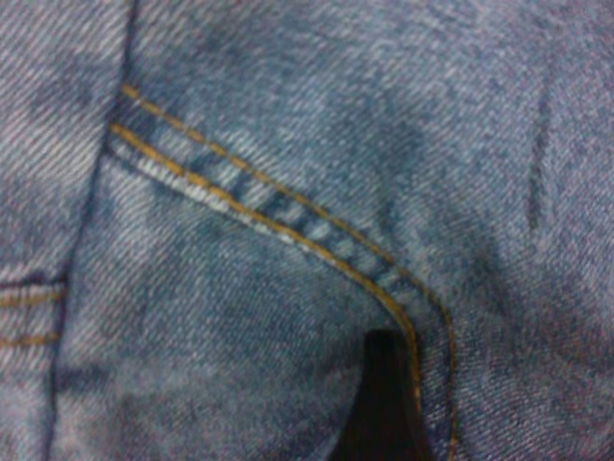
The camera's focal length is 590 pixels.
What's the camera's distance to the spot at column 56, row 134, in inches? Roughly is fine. 4
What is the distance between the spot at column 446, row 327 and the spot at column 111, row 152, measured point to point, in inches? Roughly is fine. 3
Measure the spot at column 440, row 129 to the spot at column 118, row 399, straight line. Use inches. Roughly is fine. 3
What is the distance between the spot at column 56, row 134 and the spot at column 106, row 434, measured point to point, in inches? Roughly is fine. 2
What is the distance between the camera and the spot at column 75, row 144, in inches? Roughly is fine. 4
